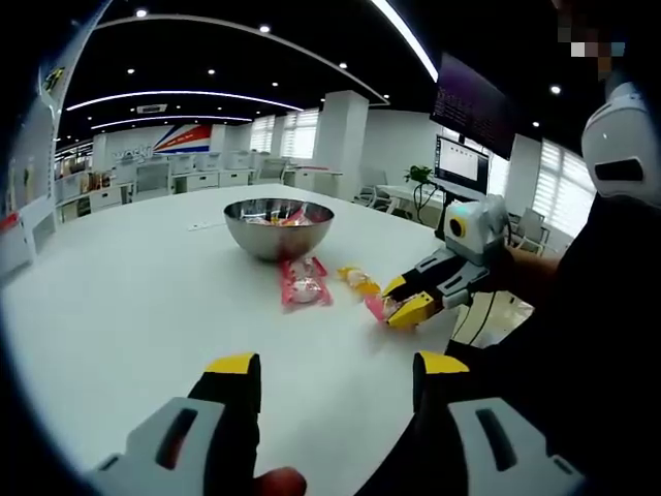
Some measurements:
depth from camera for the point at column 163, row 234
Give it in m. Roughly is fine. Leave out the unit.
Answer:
0.42
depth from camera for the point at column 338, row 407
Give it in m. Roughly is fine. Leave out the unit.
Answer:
0.16
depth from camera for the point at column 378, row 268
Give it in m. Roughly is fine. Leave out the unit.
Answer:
0.42
